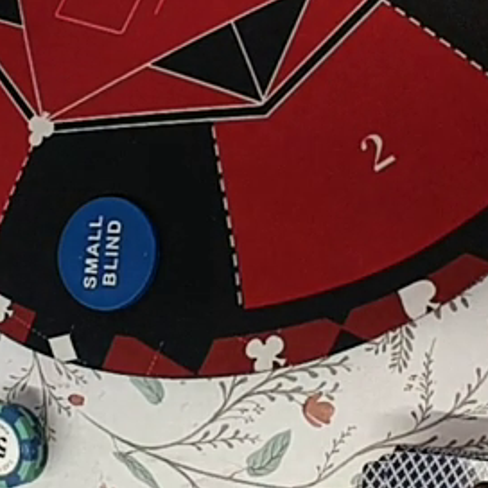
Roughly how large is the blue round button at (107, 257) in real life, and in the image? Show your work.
Physical size ≈ 4.8 cm
Edge pixels: (107, 198), (107, 311)
Apparent size = 311 - 198 = 113 px
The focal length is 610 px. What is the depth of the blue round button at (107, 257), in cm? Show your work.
Depth = focal length × physical size / apparent size = 610 × 4.8 / 113 = 25.9 cm
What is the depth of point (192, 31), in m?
0.26
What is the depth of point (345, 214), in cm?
22.2
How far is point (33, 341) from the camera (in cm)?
27.0
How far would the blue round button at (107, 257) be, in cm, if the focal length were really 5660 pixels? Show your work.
Depth = focal length × physical size / apparent size = 5660 × 4.8 / 113 = 240.4 cm
